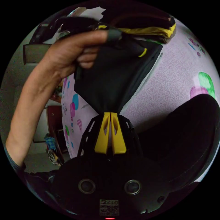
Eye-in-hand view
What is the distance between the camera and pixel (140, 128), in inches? 7.0 in
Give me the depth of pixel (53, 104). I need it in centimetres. 215.6 cm
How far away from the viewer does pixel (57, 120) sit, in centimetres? 212.6 cm
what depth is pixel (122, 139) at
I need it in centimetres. 6.8 cm
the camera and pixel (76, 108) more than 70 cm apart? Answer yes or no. No
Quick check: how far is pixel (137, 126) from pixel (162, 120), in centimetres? 7.5 cm
